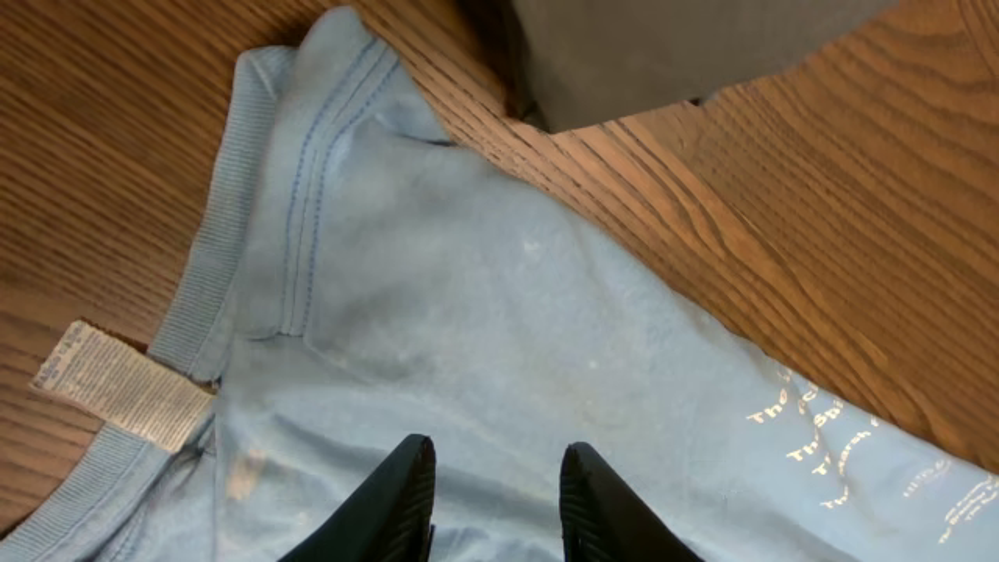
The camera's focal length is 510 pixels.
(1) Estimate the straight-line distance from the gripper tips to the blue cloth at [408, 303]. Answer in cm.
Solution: 9.6 centimeters.
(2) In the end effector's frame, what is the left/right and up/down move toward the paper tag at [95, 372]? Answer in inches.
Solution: Left by 5.2 inches, then down by 1.1 inches.
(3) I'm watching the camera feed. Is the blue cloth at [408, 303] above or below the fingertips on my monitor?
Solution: Above.
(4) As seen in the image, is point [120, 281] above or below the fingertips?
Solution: Above.
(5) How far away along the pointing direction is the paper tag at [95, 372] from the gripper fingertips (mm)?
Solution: 64 millimeters.
